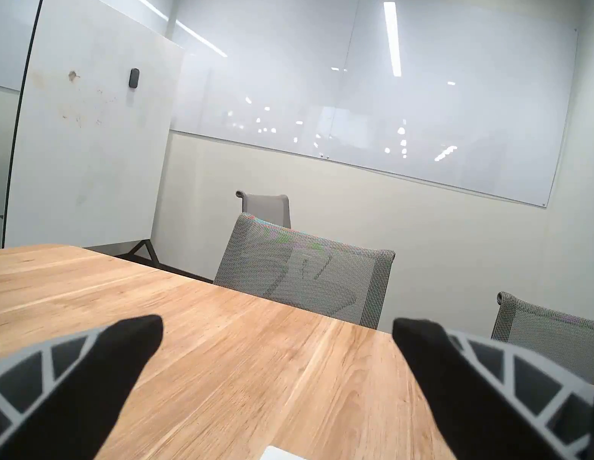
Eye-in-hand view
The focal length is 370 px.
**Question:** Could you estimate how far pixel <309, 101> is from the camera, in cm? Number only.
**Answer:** 260.5

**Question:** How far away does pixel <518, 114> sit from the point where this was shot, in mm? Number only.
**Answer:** 2243

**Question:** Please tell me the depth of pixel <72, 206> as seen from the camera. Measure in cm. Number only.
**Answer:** 205.9

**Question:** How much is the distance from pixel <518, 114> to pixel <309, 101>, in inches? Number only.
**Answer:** 54.6

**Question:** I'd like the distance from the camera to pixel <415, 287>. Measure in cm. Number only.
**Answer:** 248.0

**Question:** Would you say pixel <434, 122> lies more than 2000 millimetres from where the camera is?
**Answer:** yes

